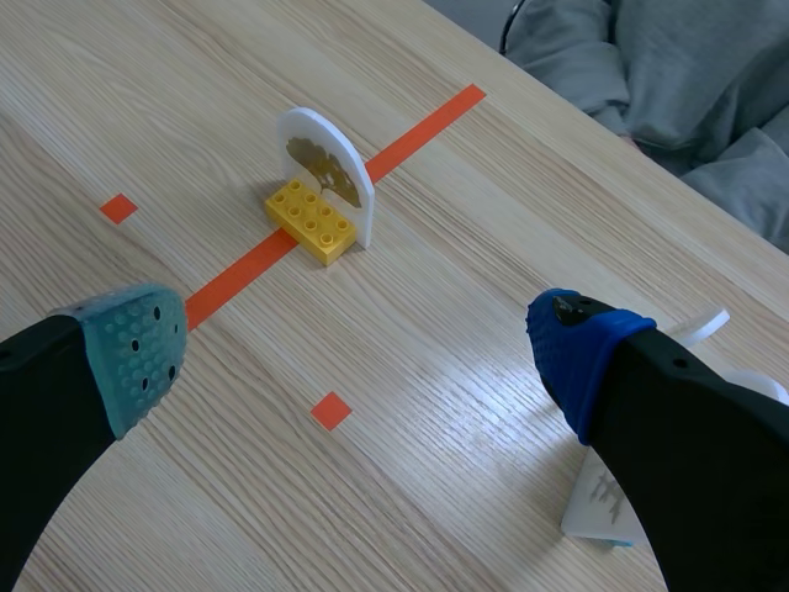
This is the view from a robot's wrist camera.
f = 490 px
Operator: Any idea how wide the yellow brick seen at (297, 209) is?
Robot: Just about 0.036 metres.
